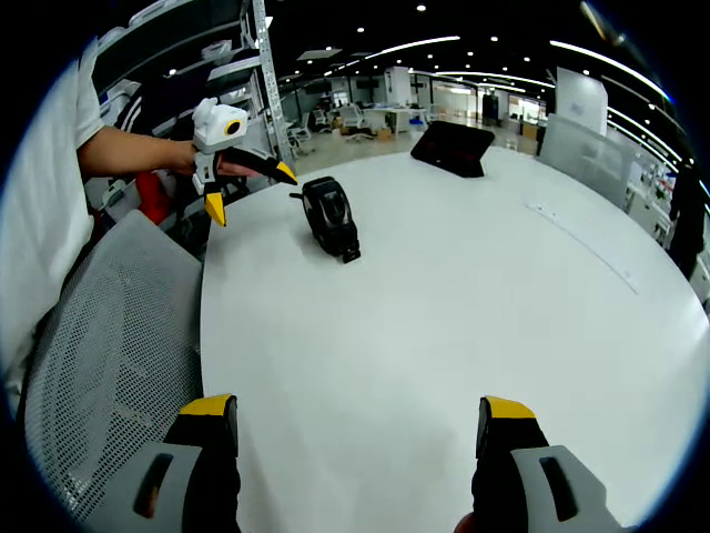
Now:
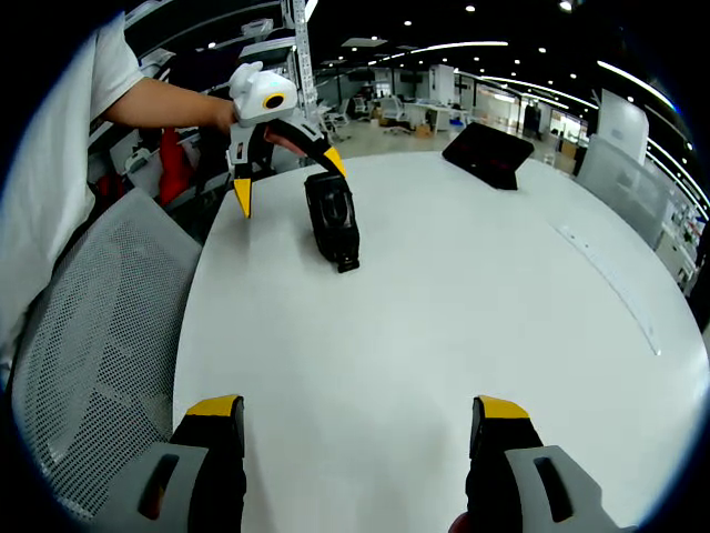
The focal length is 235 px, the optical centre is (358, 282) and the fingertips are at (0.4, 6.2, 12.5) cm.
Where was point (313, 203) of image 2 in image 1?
[313, 206]
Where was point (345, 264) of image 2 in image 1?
[349, 255]
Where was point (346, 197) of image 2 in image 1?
[342, 197]
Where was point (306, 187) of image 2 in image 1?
[304, 193]
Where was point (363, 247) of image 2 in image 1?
[361, 239]
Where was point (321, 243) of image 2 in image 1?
[323, 240]
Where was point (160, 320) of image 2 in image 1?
[171, 338]
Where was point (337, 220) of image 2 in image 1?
[338, 217]
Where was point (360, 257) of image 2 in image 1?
[361, 247]
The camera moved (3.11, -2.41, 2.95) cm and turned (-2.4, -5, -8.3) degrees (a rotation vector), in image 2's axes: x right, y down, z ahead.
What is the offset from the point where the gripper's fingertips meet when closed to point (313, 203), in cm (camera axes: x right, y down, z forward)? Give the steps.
Same point in image 1: (313, 206)
Lens distortion: small
With the camera's turn undone = (313, 206) rotated by (2.4, 5, 8.3) degrees = (346, 192)
Parallax in x = 346 - 313 = 33 px
Pixels from centre = 346 - 358 = -12 px
Depth = (focal length * move right - pixels from centre * move ahead) / parallax = (235 * 3.11 - (-12) * 2.95) / 33 = (730.85 - (-35.4)) / 33 = 766.25 / 33 = 23.2 cm
Right of the camera ~ -4.7 cm
Down from the camera ~ -8.2 cm
Offset = (right, down, depth) - fingertips = (-4.7, -8.2, 23.2) - (0.4, 6.2, 12.5) = (-5.1, -14.4, 10.7) cm
If I closed now, would that point be between the fingertips? no
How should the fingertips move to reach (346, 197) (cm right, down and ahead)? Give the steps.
Same point in image 1: (342, 197)
Lens distortion: small
With the camera's turn undone = (342, 197) rotated by (2.4, 5, 8.3) degrees = (376, 186)
Parallax in x = 376 - 346 = 30 px
Pixels from centre = 376 - 358 = 18 px
Depth = (focal length * move right - pixels from centre * move ahead) / parallax = (235 * 3.11 - 18 * 2.95) / 30 = (730.85 - 53.1) / 30 = 677.75 / 30 = 22.6 cm
Right of the camera ~ -1.2 cm
Down from the camera ~ -8.6 cm
Offset = (right, down, depth) - fingertips = (-1.2, -8.6, 22.6) - (0.4, 6.2, 12.5) = (-1.6, -14.8, 10.1) cm
If I closed now, would that point be between the fingertips? no
